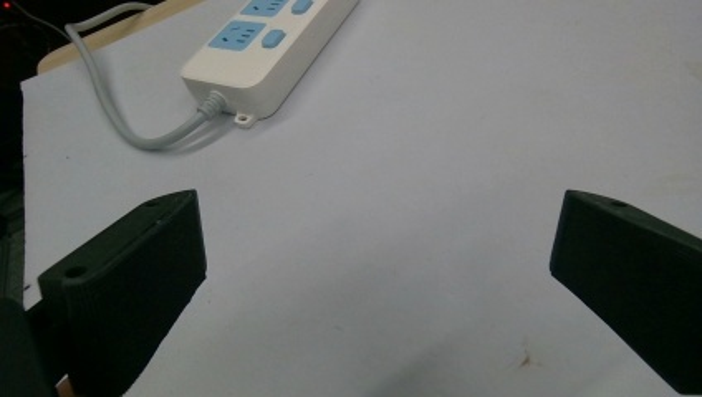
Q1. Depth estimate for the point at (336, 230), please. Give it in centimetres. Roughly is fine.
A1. 19

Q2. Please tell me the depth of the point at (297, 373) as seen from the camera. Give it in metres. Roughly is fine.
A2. 0.15

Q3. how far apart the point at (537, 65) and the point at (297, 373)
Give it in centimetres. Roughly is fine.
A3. 23

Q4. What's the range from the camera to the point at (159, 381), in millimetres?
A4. 162

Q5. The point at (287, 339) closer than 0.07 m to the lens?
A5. No.

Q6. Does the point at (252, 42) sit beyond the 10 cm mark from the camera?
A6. Yes.

